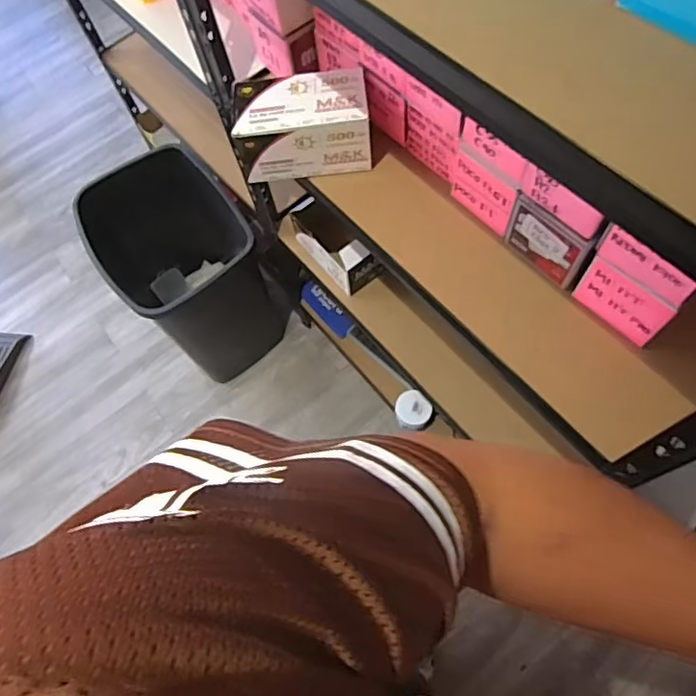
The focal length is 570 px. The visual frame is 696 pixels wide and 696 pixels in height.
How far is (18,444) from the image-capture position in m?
1.553

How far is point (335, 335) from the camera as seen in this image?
143.0cm

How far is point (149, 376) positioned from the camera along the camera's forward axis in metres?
1.581

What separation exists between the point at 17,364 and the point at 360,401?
0.988m

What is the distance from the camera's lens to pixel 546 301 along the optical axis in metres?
0.708

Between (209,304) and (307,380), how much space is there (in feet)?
1.171

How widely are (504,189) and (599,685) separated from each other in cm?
111.6

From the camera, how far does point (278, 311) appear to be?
1534 mm

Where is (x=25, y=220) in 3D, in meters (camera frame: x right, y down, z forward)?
(-1.042, -0.419, 1.786)

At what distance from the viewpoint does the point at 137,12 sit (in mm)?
970

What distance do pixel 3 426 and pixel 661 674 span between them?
168.1 centimetres

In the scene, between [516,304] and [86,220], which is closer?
[516,304]

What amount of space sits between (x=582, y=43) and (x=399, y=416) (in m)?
0.898

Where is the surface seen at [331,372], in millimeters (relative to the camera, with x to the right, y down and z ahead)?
(-47, 55, 1585)

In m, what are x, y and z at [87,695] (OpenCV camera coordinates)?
(-0.047, 0.061, 0.108)

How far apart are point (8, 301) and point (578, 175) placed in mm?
1775

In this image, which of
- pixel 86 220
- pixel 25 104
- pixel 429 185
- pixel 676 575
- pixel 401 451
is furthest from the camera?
pixel 25 104

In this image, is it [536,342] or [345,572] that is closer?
[345,572]

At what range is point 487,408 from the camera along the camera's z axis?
3.440 feet

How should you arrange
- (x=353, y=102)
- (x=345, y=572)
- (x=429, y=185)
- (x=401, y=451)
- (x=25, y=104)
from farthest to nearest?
1. (x=25, y=104)
2. (x=429, y=185)
3. (x=353, y=102)
4. (x=401, y=451)
5. (x=345, y=572)

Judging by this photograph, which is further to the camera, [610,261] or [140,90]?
[140,90]

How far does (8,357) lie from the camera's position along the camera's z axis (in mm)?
1618

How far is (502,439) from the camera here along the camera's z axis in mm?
1032
